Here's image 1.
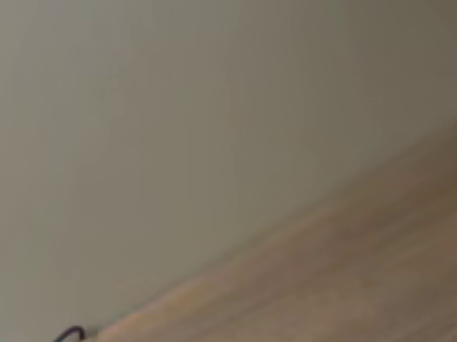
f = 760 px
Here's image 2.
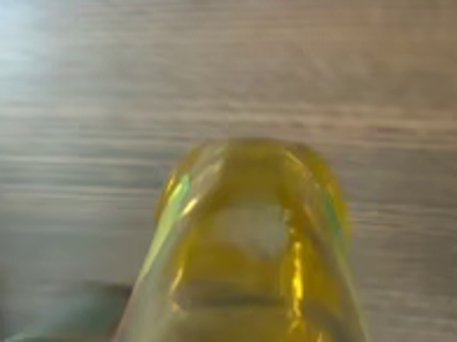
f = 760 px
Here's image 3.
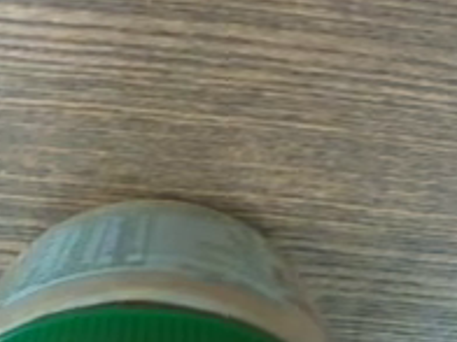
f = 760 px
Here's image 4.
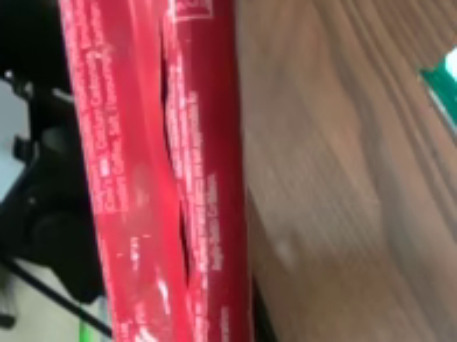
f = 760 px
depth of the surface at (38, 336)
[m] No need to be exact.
2.54
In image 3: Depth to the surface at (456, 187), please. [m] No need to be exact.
0.15
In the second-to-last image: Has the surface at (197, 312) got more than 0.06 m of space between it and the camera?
Yes.
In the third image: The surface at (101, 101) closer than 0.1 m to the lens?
No.
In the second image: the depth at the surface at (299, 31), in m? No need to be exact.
0.26
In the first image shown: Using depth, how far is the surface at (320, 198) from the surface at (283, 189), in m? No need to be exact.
0.03
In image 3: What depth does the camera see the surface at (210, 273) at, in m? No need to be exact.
0.11
